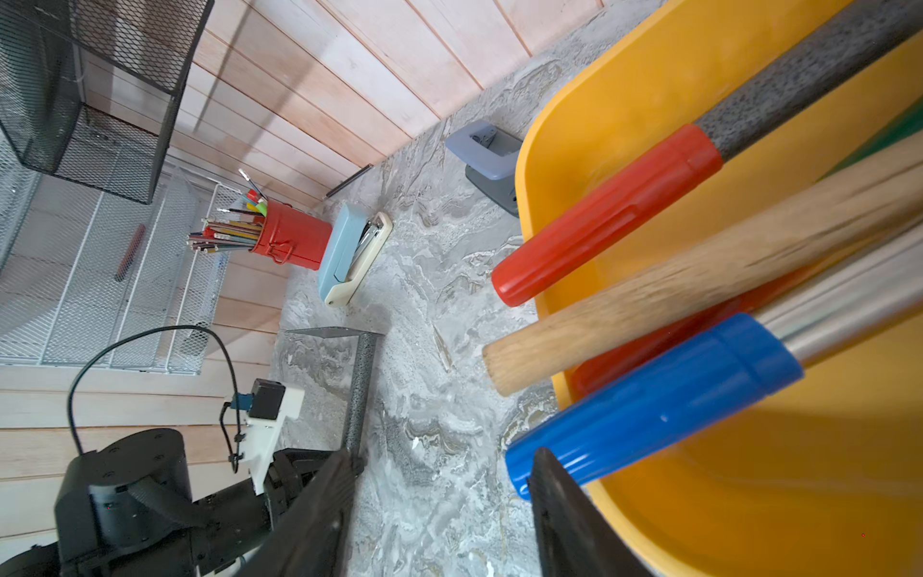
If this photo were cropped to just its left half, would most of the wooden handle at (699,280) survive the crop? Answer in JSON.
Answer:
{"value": "no"}
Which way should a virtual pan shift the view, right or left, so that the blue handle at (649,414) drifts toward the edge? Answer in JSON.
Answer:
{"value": "left"}
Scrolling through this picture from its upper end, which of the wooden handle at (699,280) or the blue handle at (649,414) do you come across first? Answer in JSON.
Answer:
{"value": "the wooden handle"}
